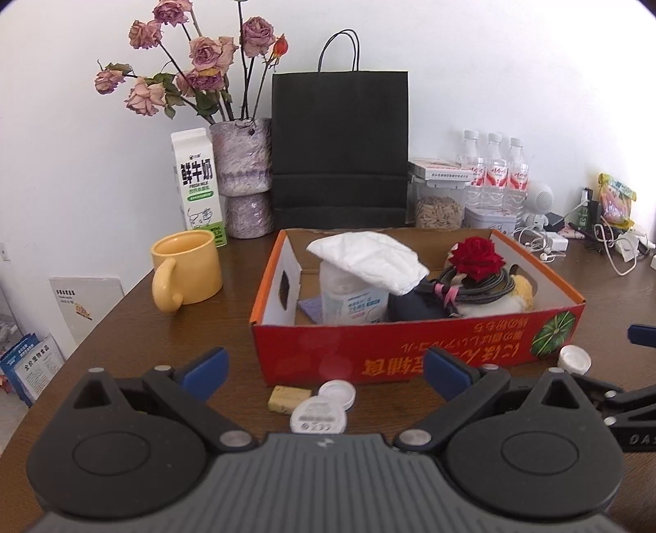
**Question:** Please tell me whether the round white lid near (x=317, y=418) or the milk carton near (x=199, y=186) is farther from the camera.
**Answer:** The milk carton.

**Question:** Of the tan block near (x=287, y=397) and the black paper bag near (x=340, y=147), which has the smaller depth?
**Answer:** The tan block.

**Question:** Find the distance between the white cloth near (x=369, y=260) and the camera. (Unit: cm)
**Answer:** Approximately 27 cm.

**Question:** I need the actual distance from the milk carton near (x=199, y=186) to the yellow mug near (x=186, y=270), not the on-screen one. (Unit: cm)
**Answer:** Approximately 22 cm.

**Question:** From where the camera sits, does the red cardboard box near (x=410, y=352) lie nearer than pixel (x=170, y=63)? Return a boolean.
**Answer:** True

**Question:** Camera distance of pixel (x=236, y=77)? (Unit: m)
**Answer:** Approximately 0.55 m.

